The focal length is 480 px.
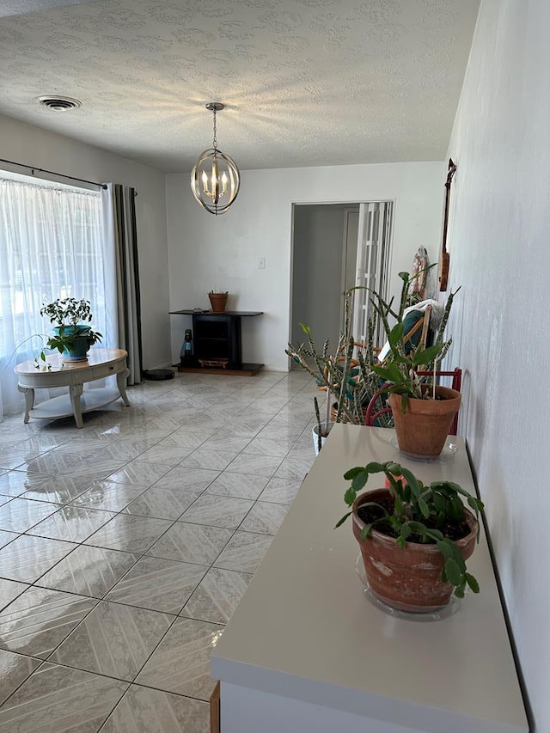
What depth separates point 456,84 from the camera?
289cm

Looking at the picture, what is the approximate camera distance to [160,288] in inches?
237

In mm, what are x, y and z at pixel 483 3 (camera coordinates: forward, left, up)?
(1868, -807, 1405)

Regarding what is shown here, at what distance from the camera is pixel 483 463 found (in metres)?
1.13

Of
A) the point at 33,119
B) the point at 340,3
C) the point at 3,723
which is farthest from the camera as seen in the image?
the point at 33,119

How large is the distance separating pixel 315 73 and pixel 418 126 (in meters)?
1.45

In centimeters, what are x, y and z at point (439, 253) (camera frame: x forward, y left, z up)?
(472, -161, 111)

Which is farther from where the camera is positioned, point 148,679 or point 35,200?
point 35,200

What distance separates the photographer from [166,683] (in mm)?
1485

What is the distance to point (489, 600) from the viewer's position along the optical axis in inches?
30.7

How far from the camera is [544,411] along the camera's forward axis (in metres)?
0.63

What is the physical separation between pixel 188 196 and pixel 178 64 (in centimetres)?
339

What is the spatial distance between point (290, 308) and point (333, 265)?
1.25 metres

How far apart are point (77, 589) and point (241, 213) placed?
4785 mm

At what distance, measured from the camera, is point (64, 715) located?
1.38m

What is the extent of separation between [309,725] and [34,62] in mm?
3216

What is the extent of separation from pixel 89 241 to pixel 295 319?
2993mm

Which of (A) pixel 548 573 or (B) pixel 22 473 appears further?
(B) pixel 22 473

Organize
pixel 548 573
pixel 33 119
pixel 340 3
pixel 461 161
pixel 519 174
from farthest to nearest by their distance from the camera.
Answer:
pixel 33 119 > pixel 461 161 > pixel 340 3 > pixel 519 174 > pixel 548 573

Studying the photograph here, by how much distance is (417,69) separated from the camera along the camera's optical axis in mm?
2672

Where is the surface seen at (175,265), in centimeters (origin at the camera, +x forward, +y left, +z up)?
(617, 127, 129)

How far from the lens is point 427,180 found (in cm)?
514

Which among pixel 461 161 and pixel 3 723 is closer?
pixel 3 723
